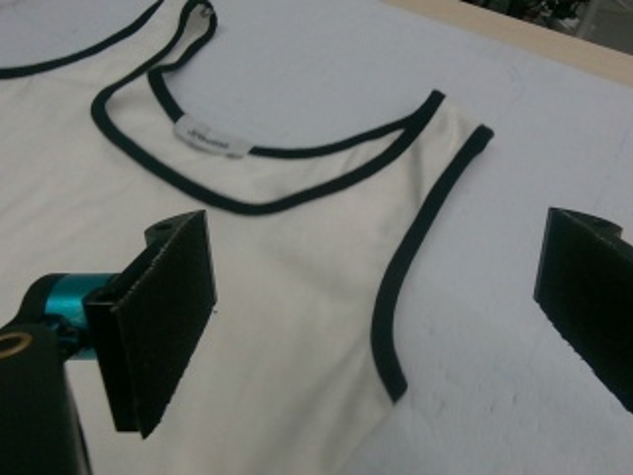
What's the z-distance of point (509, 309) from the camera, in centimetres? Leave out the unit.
19.2
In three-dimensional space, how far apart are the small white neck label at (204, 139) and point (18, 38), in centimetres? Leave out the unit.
20.8
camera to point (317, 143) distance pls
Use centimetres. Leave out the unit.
26.3
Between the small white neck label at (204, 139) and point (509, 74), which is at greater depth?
point (509, 74)
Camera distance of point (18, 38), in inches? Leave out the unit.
13.6
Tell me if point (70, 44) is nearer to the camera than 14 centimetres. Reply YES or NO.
NO
